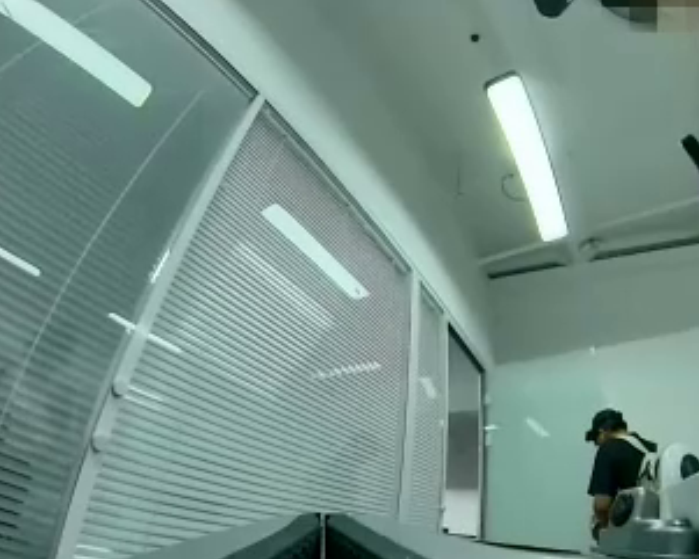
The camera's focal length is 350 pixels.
How far is the surface at 268,360 from where the picture was taken? Report lengths in centimeters. Reply in plain English.
91 cm.

Which has more distance from the camera: the surface at 384,93 or the surface at 414,344? Reply in plain English.
That's the surface at 384,93.

whats closer to the camera the surface at 639,260 or the surface at 272,63
Reply in plain English.
The surface at 272,63 is closest.

Which is closer to the camera if you compare the surface at 330,242 and the surface at 179,251? Reply in plain English.
The surface at 179,251, I think.

